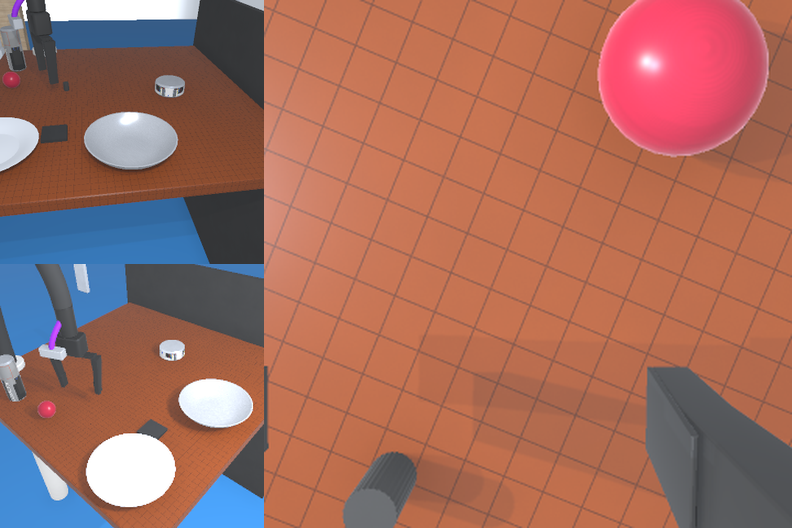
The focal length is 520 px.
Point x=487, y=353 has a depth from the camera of 17.9 cm.
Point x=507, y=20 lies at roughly 16.7 cm from the camera.
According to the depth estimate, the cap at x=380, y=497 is 16.1 cm from the camera.
